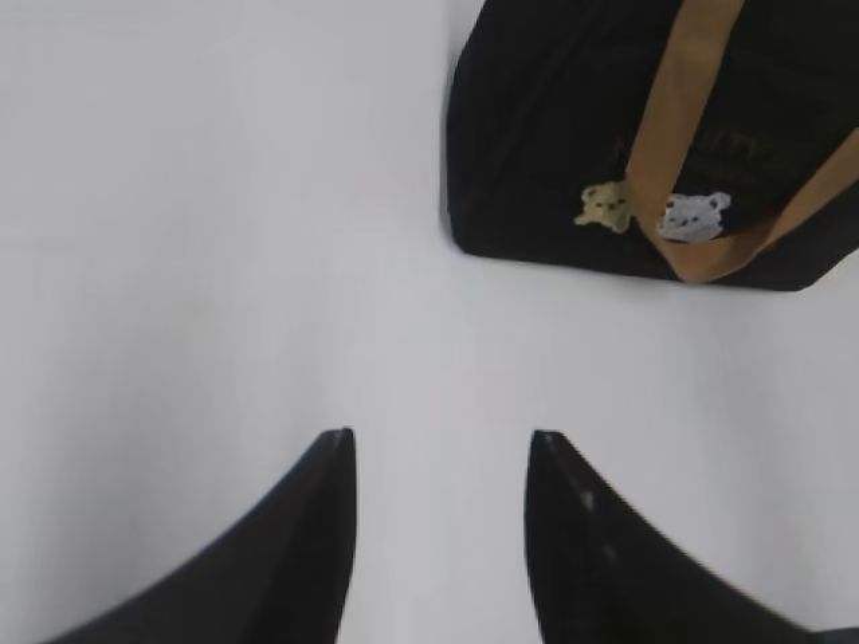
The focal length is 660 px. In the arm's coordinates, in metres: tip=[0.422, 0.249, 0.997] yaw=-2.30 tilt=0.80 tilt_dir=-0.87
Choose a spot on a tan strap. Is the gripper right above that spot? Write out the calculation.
Tan strap: at (685, 81)
Going straight down, the gripper lands at: (369, 550)
Offset right in the image ~ 0.124 m
Offset up in the image ~ 0.191 m
Image right, in the arm's axes = (cos(yaw), sin(yaw)) = (cos(-2.30), sin(-2.30)) = (-0.666, -0.746)
Image up, in the arm's axes = (-sin(yaw), cos(yaw)) = (0.746, -0.666)
Move = offset right * image right + offset up * image up = 0.124 * (-0.666, -0.746) + 0.191 * (0.746, -0.666) = (0.060, -0.220) m
Target = tip + move = (0.422, 0.249) + (0.060, -0.220) = (0.482, 0.029) m
Length of the move = sqrt(0.060**2 + (-0.220)**2) = 0.228 m
Lined up (within 0.02 m)? 0.228 >= 0.02, so no
